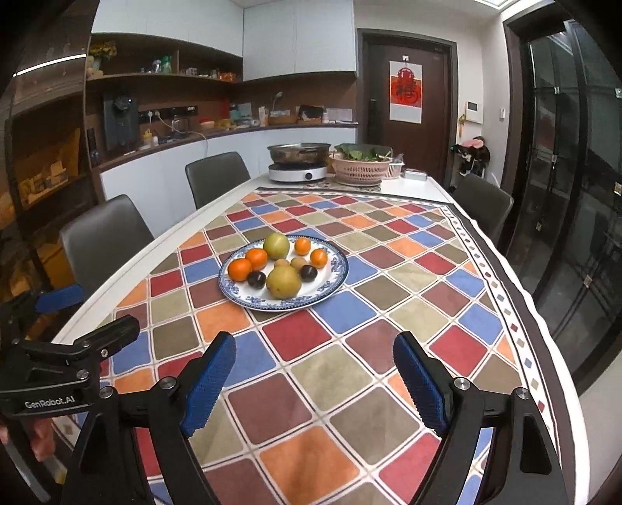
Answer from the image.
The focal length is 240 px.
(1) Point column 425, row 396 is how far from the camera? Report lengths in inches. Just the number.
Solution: 2.9
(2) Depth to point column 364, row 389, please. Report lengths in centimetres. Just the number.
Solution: 22.7
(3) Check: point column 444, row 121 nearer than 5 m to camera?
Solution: Yes.
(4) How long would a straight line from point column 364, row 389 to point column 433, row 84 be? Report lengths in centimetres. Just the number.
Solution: 265.9
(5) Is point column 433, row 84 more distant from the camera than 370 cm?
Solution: No.
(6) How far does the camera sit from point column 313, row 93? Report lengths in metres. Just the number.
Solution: 1.816
